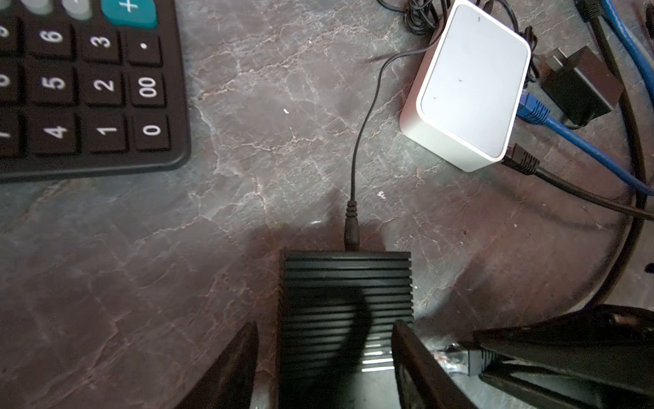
### do i go right to grab the white box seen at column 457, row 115?
(A) Yes
(B) No
(A)

### Along the approach direction, how far must the gripper still advance to reach the white box?
(A) 9.7 cm
(B) 4.4 cm
(A)

